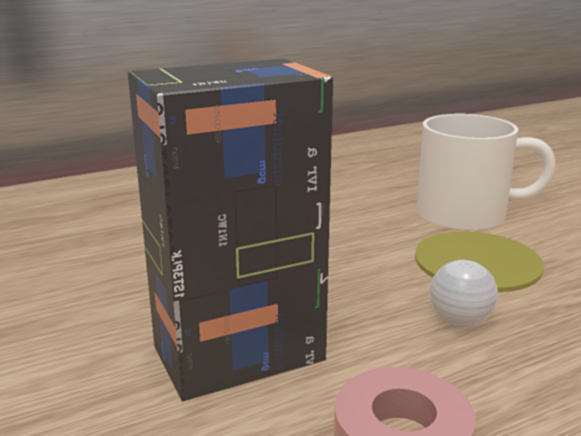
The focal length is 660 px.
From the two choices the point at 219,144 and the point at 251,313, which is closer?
the point at 219,144

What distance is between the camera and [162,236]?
13.14 inches

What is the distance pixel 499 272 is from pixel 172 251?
271mm

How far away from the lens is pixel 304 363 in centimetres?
39.1

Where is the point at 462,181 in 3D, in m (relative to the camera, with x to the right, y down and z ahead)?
(0.144, -0.031, 0.558)

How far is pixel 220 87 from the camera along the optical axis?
307 millimetres

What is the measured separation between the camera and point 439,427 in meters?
0.32

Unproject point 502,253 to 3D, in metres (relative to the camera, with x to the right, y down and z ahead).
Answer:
(0.166, 0.028, 0.521)

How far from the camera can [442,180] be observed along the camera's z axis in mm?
566

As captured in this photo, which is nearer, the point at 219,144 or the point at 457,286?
the point at 219,144

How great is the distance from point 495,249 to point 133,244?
0.958 feet

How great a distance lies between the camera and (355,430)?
315 mm

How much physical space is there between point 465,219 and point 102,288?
0.998 ft

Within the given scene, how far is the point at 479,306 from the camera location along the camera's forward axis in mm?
409

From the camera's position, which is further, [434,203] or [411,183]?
[411,183]

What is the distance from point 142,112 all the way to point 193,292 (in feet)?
0.31

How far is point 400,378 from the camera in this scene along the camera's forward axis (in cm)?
35.2
